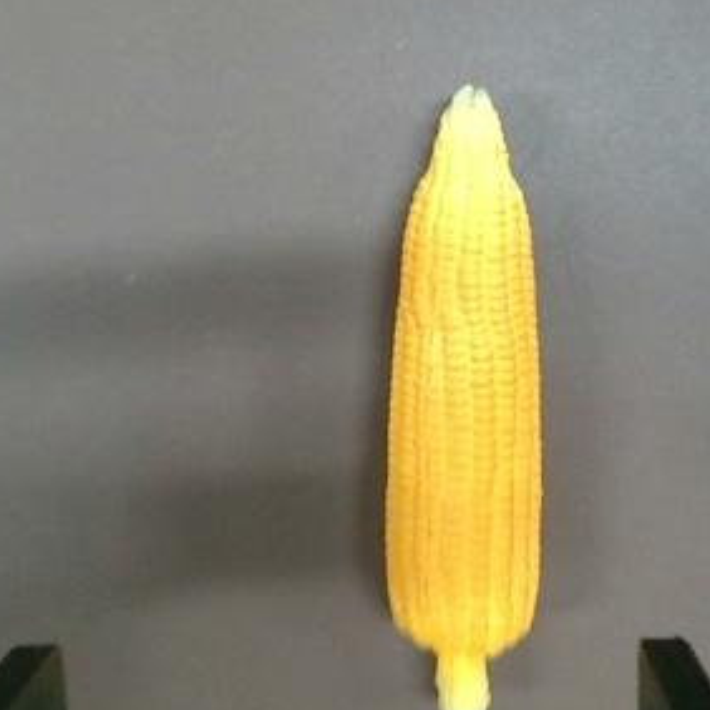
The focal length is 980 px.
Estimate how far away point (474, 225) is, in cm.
29.1
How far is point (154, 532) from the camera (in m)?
0.337
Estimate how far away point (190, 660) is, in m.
0.341
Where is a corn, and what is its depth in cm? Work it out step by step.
Pixel: (467, 358)
Opposite edges: (391, 407), (540, 407)
Size in pixels = 540 - 391 = 149 px
True size ~ 4.5 cm
Depth = focal length * true size / size in pixels = 980 * 4.5 / 149 = 29.6 cm
